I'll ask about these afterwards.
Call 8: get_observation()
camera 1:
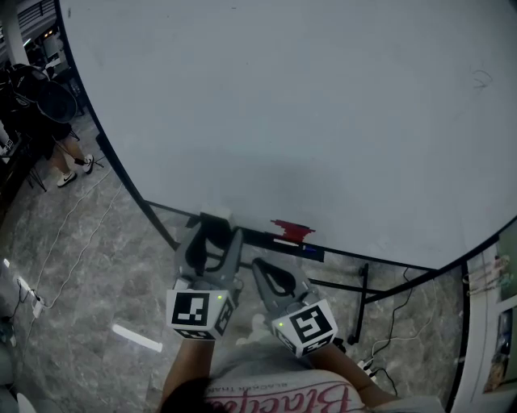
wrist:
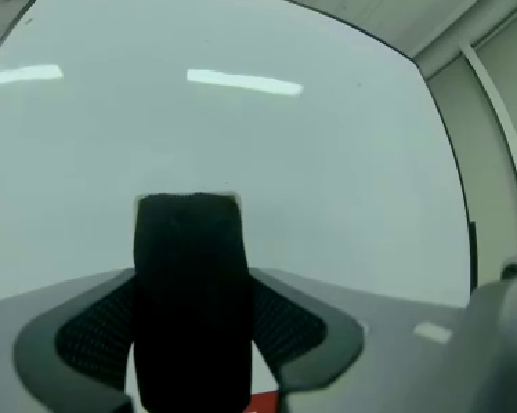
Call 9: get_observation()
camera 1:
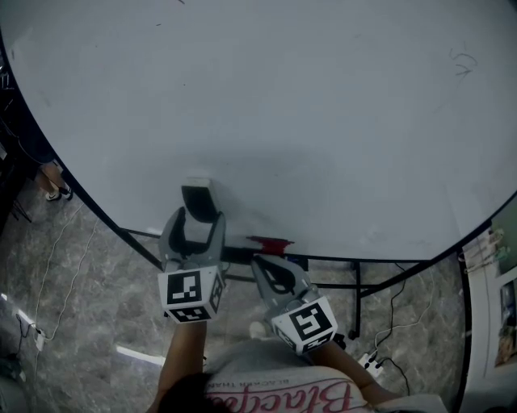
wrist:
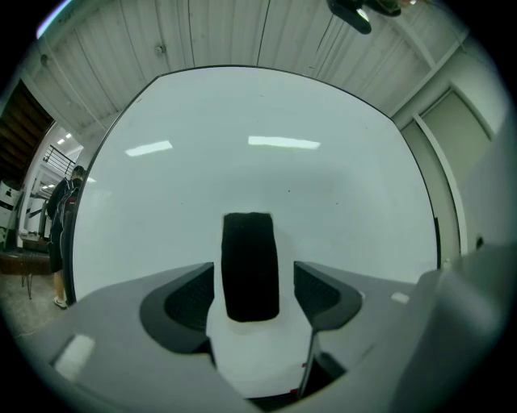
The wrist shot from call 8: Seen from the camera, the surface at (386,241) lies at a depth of 334 mm.
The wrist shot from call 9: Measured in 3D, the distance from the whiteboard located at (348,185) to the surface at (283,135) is 138 mm.
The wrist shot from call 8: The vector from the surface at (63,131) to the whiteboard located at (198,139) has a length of 171 mm.
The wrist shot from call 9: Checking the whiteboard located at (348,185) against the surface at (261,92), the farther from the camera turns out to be the surface at (261,92).
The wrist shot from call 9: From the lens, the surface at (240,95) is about 212 mm away.
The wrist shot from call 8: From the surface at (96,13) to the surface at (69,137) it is 264 mm.
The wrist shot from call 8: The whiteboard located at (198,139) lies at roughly 234 mm from the camera.
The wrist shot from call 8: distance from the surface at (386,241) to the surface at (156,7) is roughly 560 mm
